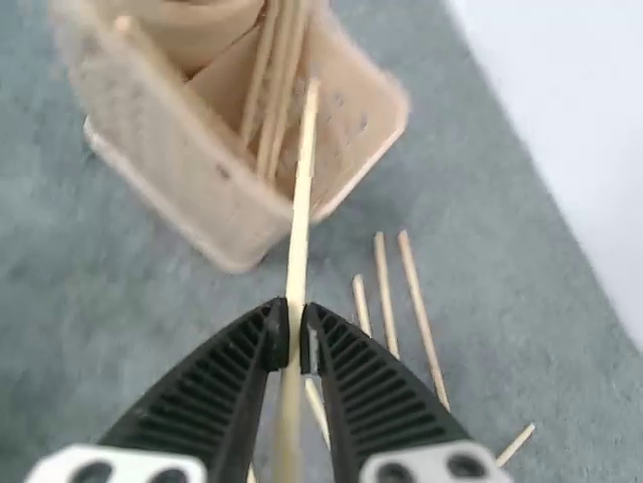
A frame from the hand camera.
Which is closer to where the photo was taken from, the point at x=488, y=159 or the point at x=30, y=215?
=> point at x=30, y=215
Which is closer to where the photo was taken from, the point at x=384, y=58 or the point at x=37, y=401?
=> point at x=37, y=401
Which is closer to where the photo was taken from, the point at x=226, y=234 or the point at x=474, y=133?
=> point at x=226, y=234
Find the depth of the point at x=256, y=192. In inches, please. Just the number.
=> 7.5
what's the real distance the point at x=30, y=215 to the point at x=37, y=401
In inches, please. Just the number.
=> 4.3
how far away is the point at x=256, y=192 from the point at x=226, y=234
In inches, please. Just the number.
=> 3.4
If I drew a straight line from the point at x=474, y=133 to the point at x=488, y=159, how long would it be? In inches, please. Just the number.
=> 1.0
